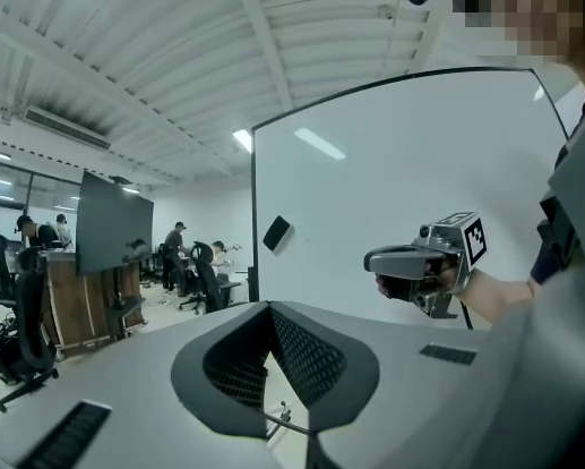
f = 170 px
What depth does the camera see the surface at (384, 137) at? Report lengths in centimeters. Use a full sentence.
In camera coordinates, the surface at (384, 137) has a depth of 42.3 cm.
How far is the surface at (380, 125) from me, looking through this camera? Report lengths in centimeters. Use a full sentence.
The depth at the surface at (380, 125) is 42.3 cm.
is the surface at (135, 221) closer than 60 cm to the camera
no
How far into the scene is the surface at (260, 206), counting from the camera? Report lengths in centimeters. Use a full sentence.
The image puts the surface at (260, 206) at a depth of 60.5 cm.
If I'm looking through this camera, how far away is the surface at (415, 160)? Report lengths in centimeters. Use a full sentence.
The image puts the surface at (415, 160) at a depth of 39.2 cm.
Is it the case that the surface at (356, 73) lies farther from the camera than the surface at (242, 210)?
no
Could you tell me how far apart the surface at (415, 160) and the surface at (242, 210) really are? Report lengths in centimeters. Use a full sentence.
The actual distance between the surface at (415, 160) and the surface at (242, 210) is close to 368.2 cm.
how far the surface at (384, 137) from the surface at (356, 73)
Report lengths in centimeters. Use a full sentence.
The vector from the surface at (384, 137) to the surface at (356, 73) has a length of 186.9 cm.
